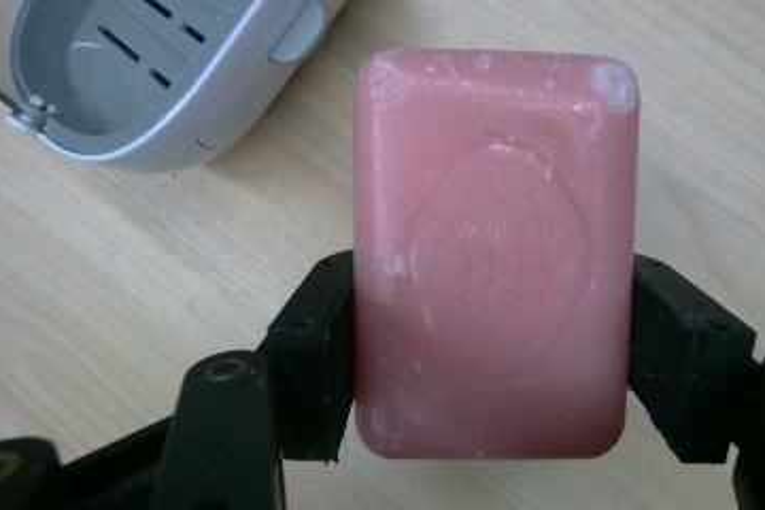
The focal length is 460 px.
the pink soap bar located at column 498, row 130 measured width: 4.9 cm.
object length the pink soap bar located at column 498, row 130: 7.1 cm.
